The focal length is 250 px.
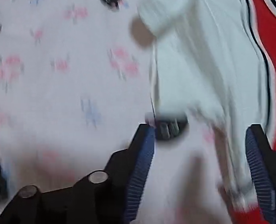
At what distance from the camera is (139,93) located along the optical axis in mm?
182

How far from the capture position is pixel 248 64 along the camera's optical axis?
7.58 inches

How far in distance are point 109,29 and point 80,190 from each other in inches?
5.82

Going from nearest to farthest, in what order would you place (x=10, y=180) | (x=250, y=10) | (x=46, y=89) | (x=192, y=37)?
1. (x=10, y=180)
2. (x=46, y=89)
3. (x=192, y=37)
4. (x=250, y=10)

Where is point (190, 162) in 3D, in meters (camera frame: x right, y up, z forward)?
(0.036, -0.037, 0.172)

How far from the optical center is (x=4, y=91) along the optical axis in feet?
0.505

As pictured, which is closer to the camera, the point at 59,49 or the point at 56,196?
the point at 56,196

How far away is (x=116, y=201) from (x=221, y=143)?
0.415ft

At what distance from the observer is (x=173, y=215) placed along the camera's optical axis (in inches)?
6.10

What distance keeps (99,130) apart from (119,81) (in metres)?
0.040

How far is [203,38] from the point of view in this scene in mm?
186

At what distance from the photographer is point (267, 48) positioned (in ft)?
0.691

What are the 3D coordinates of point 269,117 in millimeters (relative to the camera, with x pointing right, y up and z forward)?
(107, -8, 183)

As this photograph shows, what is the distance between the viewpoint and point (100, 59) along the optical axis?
0.600ft

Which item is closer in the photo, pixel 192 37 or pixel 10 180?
pixel 10 180

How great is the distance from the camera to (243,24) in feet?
0.685

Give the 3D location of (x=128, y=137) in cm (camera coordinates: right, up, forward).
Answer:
(-0.7, -1.7, 16.9)

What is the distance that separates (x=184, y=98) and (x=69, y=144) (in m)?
0.093

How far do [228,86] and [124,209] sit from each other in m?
0.142

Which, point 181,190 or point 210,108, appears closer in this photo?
point 181,190

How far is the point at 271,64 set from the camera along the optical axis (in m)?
0.204

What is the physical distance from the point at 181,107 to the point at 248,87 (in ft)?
0.192

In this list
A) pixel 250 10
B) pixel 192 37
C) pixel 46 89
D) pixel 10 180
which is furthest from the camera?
pixel 250 10
